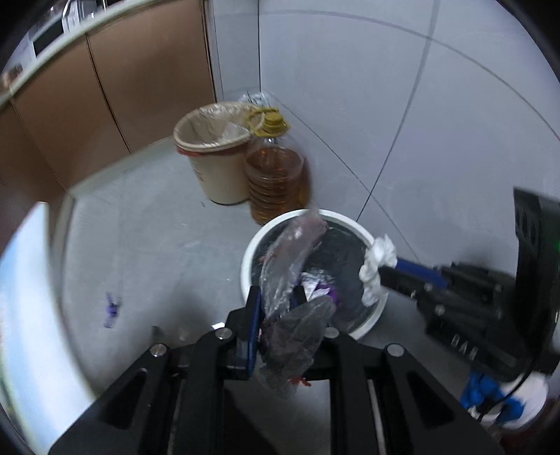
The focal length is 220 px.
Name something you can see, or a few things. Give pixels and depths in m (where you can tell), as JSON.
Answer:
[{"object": "tissue", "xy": [376, 269], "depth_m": 0.150}, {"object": "white trash bin", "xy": [245, 266], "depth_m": 0.335}, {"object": "beige lined bucket", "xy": [217, 157], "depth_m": 0.520}, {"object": "clear plastic wrapper", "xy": [290, 266]}, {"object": "purple scrap", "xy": [112, 310], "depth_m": 0.518}]

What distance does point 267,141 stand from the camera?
516 millimetres

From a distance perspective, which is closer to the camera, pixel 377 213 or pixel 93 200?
pixel 377 213

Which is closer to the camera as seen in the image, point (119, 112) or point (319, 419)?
point (319, 419)

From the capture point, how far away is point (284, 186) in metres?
0.531

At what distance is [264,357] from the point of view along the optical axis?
0.280 feet

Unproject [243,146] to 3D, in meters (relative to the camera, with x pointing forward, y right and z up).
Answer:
(0.512, -0.086, 0.229)

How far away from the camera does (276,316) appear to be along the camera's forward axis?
102 millimetres

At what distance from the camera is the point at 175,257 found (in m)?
0.628

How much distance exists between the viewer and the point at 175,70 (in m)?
0.579

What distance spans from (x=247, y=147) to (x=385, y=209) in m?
0.368

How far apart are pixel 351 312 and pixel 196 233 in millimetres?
525

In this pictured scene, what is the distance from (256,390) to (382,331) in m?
0.368

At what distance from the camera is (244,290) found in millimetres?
316

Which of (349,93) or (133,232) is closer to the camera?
(349,93)

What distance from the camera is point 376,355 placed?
0.218ft

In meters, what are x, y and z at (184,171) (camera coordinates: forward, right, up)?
(0.827, -0.392, 0.273)

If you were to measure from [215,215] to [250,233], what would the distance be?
14.6 centimetres
